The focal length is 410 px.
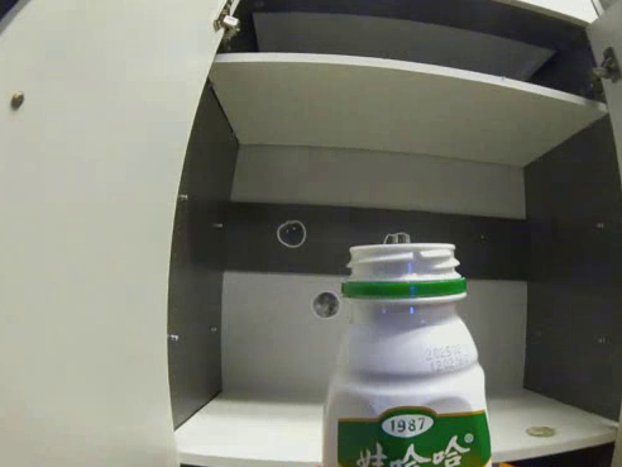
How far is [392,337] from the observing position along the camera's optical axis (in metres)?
0.11

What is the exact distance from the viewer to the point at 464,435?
0.10 meters

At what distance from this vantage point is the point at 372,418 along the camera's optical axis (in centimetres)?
10.0

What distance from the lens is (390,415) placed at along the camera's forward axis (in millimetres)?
98

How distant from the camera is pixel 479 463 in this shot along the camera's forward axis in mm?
95

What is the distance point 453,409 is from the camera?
9.7 centimetres

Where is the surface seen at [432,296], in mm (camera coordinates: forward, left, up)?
(106, -33, -20)

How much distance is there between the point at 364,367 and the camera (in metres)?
0.11

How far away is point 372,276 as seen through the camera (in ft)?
0.37

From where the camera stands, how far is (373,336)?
4.33 inches
